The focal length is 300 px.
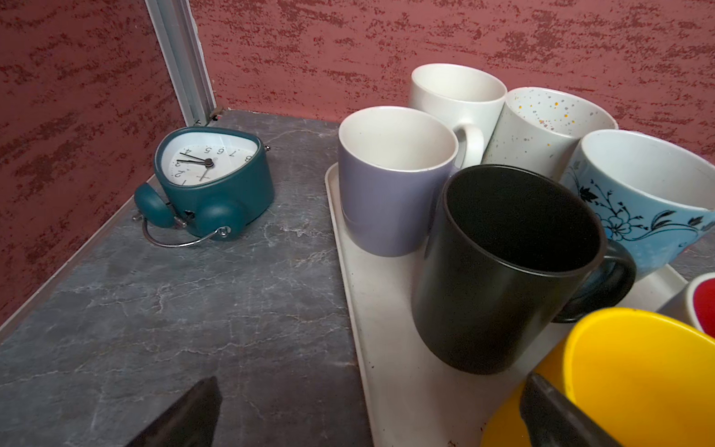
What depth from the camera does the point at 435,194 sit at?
211mm

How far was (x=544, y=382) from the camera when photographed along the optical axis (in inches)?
3.34

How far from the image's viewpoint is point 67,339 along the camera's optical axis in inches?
8.09

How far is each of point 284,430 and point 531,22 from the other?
0.435 m

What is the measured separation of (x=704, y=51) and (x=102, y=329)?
0.631 metres

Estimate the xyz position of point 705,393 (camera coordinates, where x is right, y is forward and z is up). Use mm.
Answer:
(131, 111, -60)

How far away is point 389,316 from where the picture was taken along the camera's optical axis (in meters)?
0.220

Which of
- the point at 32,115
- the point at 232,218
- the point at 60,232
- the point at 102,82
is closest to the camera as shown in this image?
the point at 232,218

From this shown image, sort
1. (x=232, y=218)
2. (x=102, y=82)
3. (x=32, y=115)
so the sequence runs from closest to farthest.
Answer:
1. (x=232, y=218)
2. (x=32, y=115)
3. (x=102, y=82)

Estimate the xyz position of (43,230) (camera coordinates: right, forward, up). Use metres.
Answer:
(-0.277, 0.284, -0.005)

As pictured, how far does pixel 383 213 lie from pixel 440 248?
0.217 ft

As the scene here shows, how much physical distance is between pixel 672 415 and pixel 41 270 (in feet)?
1.460

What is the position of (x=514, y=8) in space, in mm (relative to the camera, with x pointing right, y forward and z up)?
(178, 333, 226)

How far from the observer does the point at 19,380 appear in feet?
0.618

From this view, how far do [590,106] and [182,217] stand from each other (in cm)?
35.3

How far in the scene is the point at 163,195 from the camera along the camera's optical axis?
0.964 ft

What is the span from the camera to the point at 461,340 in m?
0.175

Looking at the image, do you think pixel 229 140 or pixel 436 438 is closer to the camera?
pixel 436 438

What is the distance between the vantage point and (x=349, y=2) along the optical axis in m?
0.355

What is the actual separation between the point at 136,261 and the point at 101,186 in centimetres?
14.6

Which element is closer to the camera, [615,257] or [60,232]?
[615,257]

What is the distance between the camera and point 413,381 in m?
0.189
